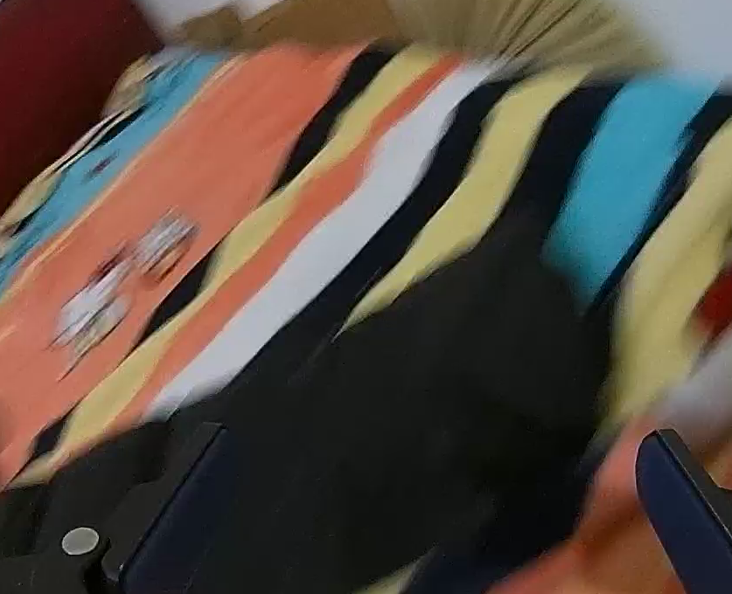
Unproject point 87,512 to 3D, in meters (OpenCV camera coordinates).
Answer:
(-0.151, 0.113, 0.243)

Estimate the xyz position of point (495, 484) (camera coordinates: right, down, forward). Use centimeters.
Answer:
(4.1, 6.1, 16.4)

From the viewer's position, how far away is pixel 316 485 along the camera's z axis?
8.12 inches

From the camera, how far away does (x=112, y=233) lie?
73.7cm

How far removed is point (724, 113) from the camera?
8.22 inches

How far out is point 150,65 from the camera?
4.220 feet

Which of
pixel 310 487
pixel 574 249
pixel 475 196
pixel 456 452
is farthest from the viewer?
pixel 475 196

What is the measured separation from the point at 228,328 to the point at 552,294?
25.6 cm

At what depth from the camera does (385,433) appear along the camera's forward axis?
0.663 feet

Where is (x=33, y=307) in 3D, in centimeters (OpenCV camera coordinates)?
(-53.4, 1.9, 74.5)

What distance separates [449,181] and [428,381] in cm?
16.4

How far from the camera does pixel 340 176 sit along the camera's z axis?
1.312ft

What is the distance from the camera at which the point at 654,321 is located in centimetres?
18.1

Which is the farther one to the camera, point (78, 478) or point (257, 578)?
point (78, 478)

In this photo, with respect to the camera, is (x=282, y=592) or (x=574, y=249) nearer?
(x=282, y=592)

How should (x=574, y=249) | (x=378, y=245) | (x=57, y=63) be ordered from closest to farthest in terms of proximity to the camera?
(x=574, y=249) < (x=378, y=245) < (x=57, y=63)

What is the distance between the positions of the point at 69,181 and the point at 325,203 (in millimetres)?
959

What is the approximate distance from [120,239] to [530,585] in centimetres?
70.2

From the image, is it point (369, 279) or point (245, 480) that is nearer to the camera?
point (245, 480)

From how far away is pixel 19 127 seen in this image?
49.07 inches

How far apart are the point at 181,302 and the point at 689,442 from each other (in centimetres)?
41.4

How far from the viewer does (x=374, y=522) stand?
0.589 feet

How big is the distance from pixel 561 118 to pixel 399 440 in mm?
201
